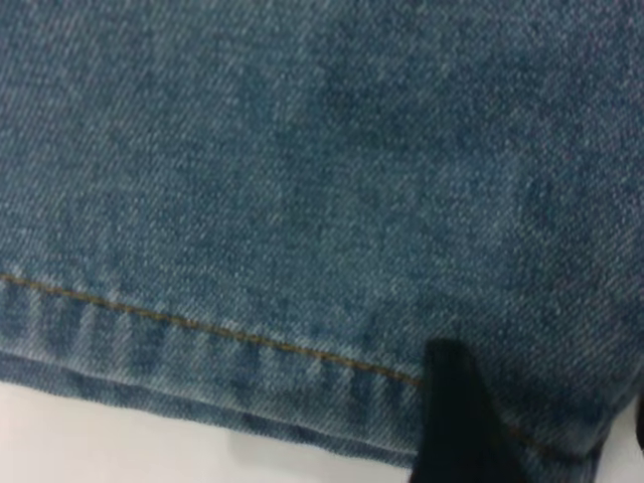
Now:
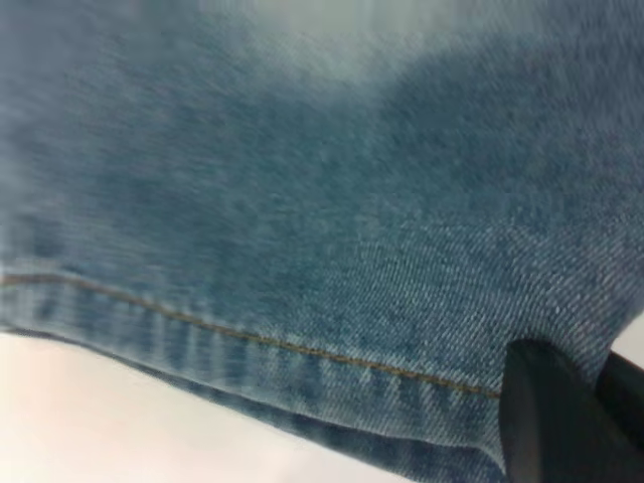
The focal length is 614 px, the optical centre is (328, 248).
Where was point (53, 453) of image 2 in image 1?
out of view
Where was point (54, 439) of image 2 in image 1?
out of view
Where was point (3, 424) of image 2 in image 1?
out of view
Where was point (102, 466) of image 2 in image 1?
out of view
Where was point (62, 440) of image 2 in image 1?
out of view
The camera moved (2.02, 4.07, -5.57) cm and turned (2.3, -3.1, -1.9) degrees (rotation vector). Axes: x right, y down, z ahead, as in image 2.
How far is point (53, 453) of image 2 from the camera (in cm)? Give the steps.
In image 1: out of view, so can't triangulate
Depth ≈ 22.2 cm
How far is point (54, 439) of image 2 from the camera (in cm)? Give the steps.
In image 1: out of view, so can't triangulate
Depth ≈ 22.0 cm
